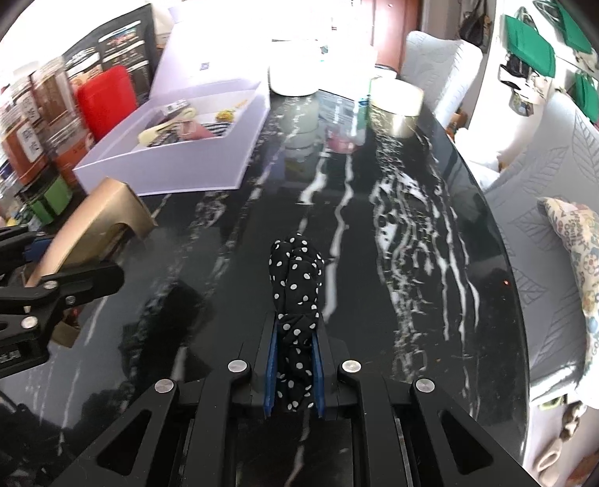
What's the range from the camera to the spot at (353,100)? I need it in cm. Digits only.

40.1

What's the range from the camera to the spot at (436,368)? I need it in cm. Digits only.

12.3

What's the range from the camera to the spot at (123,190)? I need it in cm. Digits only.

10.2

